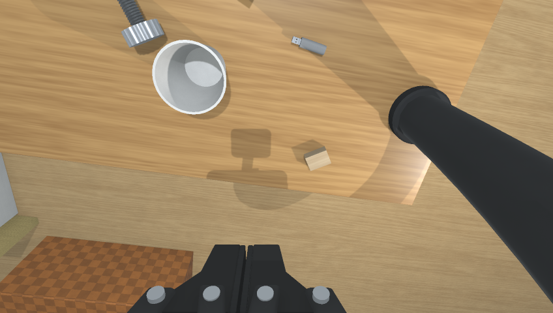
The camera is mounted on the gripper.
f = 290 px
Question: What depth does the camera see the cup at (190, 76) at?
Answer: approx. 16.6 in

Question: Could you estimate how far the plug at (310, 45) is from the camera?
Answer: approx. 15.6 in

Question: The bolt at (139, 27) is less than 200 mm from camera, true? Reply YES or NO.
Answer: NO

